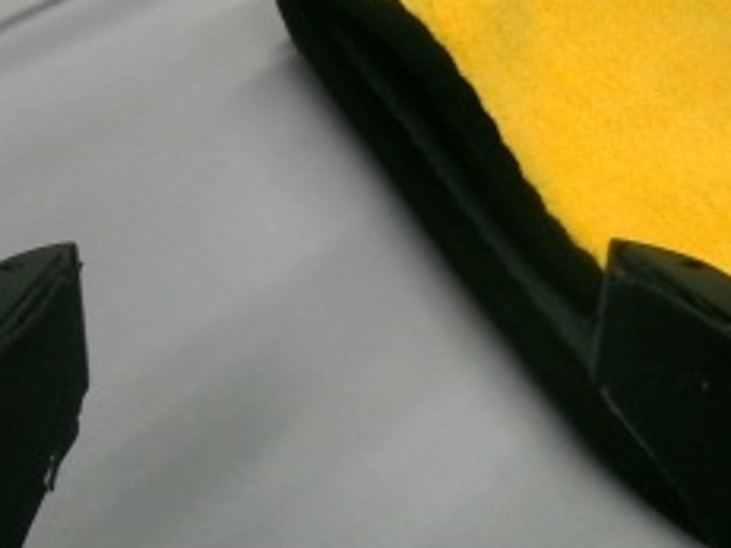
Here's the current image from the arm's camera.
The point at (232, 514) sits 140 millimeters from the camera.
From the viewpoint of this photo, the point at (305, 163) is 182 millimeters away.
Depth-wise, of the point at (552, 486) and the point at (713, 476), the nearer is the point at (713, 476).
